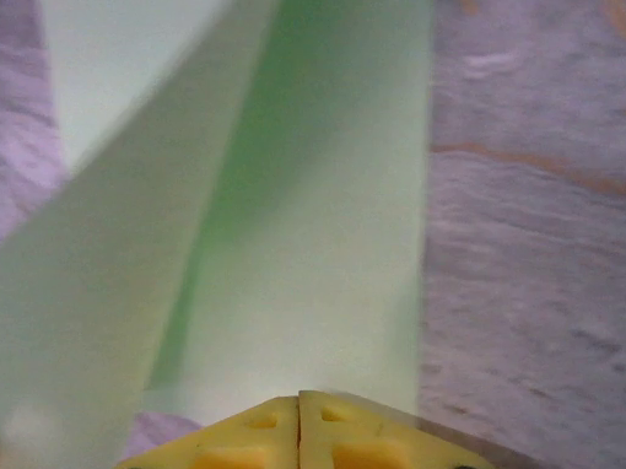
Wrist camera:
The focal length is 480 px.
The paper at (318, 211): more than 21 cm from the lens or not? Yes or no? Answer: no
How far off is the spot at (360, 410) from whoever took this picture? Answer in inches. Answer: roughly 3.2 in
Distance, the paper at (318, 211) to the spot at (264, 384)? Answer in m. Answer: roughly 0.045 m
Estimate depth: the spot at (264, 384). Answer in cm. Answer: roughly 10.7 cm
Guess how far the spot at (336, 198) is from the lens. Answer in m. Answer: roughly 0.082 m
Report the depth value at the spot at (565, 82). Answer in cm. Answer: roughly 5.7 cm
